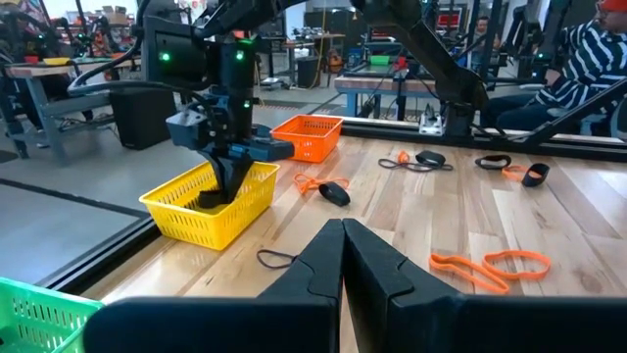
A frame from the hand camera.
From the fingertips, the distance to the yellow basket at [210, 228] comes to 270 mm.
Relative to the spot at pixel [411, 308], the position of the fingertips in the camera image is higher.
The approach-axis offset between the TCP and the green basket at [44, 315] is 90 mm.
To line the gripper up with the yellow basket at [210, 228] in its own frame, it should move 126 mm to the left and 114 mm down.
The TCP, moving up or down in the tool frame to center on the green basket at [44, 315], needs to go 121 mm down.
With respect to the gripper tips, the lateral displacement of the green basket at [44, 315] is 214 mm to the left.
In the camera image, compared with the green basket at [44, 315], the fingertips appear higher.
